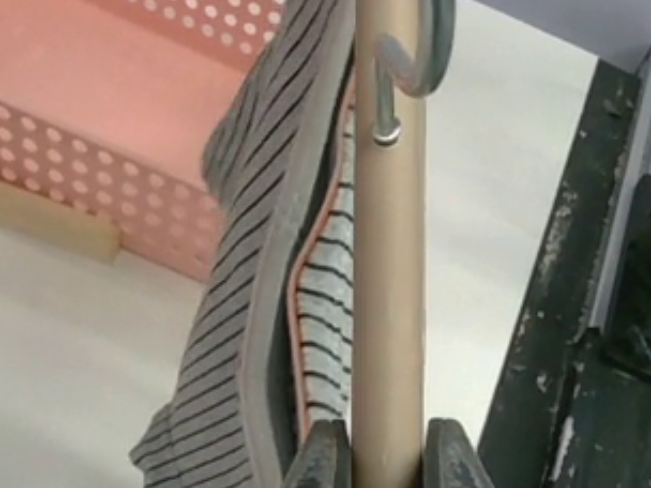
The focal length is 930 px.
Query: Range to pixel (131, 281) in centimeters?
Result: 53.9 cm
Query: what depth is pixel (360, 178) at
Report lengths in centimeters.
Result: 13.7 cm
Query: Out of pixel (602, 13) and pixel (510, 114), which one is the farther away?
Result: pixel (602, 13)
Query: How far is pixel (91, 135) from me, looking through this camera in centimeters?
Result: 50.0 cm
